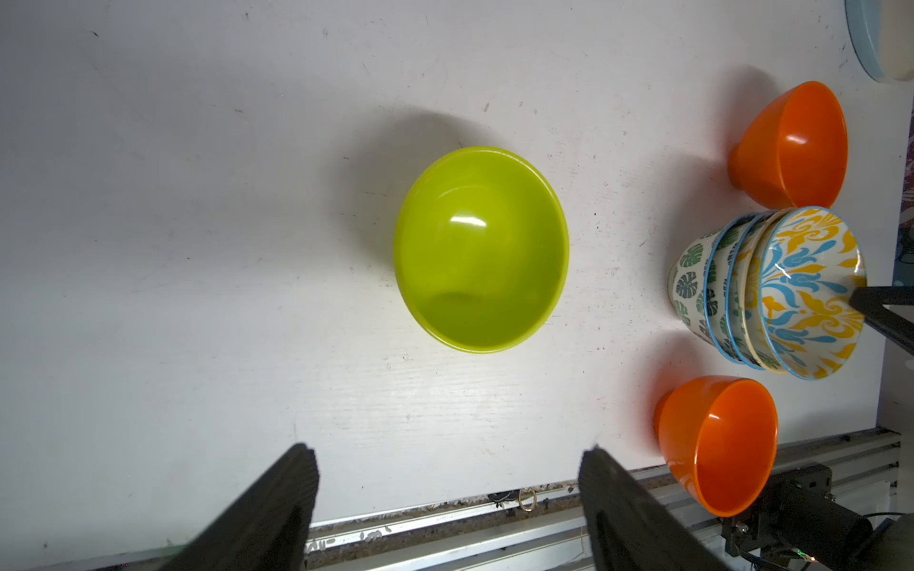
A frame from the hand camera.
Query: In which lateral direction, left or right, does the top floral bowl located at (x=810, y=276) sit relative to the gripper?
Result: right
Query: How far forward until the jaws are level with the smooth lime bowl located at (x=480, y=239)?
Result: 155 mm
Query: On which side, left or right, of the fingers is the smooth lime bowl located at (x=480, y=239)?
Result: right
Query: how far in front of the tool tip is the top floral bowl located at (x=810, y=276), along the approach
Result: 179 mm
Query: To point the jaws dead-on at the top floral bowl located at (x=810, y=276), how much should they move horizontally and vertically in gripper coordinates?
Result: right 303 mm, then down 31 mm
